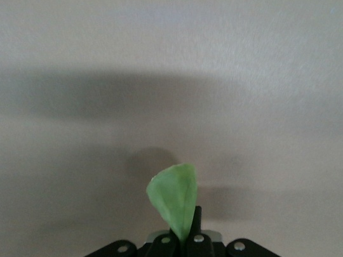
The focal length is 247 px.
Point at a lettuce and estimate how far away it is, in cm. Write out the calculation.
Position in the image: (173, 199)
Endpoints: (160, 215), (197, 187)
Size in pixels = √((197 - 160)² + (215 - 187)²) = 46 px
Physical size ≈ 2.5 cm
Distance from the camera = focal length · physical size / size in pixels = 247 · 2.5 / 46 = 13.4 cm
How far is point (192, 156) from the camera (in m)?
0.170
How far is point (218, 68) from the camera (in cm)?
16.0
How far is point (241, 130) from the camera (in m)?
0.168
